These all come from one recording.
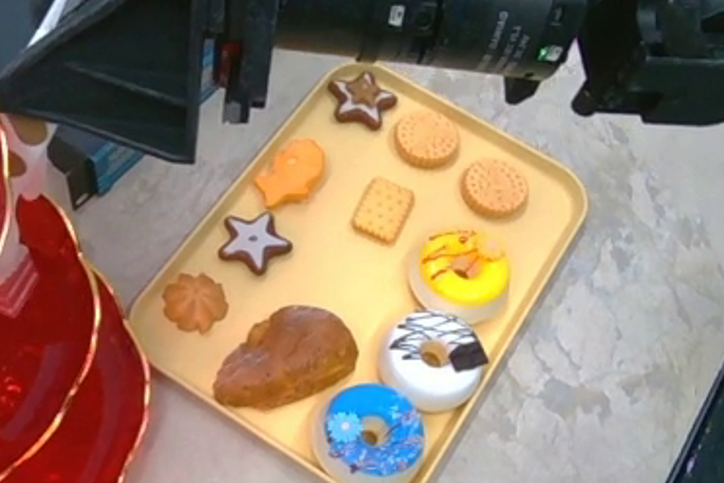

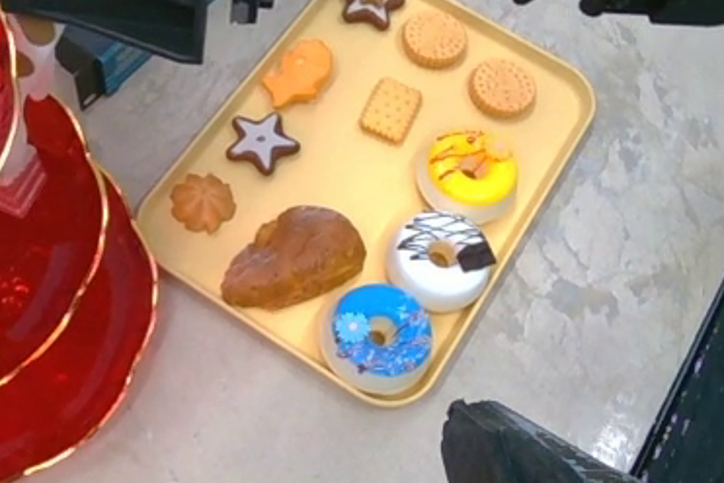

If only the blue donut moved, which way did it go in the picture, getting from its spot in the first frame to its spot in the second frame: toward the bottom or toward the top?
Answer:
toward the top
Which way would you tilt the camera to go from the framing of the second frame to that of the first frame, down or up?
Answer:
up
